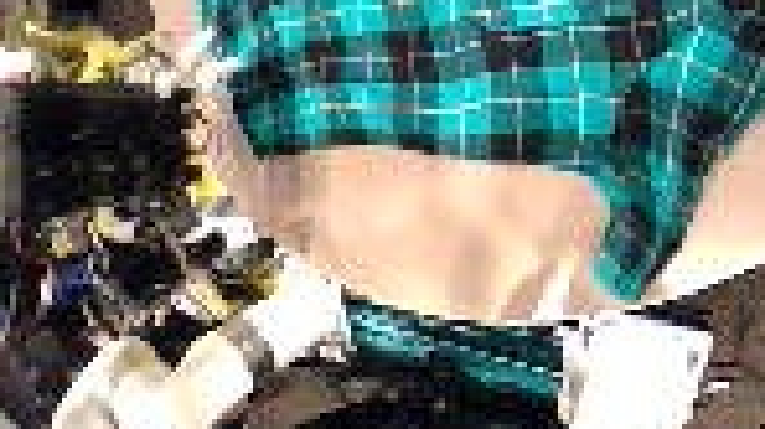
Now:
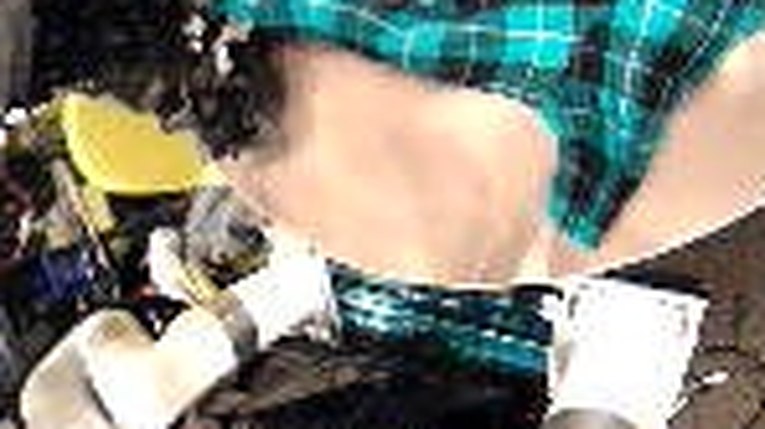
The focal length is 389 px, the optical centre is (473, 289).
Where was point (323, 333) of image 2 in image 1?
[336, 353]
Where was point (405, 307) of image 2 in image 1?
[421, 333]
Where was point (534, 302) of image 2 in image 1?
[548, 331]
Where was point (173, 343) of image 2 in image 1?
[190, 370]
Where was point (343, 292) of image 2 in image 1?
[356, 314]
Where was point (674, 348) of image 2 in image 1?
[686, 380]
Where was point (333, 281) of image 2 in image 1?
[346, 305]
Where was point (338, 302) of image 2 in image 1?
[351, 323]
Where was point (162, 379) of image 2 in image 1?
[181, 407]
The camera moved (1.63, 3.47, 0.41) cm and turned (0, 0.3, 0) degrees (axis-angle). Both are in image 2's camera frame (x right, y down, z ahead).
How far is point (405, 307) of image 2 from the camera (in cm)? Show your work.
Same point in image 1: (421, 333)
Lens distortion: small
With the camera's turn undone = (421, 333) rotated by (0, -0.3, 0) degrees = (419, 333)
Shift in y = 333 - 307 = 26 px
Pixels from centre = 333 - 289 = 44 px
Depth = (focal length * move down - pixels from centre * move ahead) / shift = (389 * 3.47 - 44 * 0.41) / 26 = (1349.83 - 18.04) / 26 = 1331.79 / 26 = 51.2 cm
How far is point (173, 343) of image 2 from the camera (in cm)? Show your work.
Same point in image 1: (190, 370)
Lens distortion: too large to triangulate
Estimated depth ~ 38.0 cm
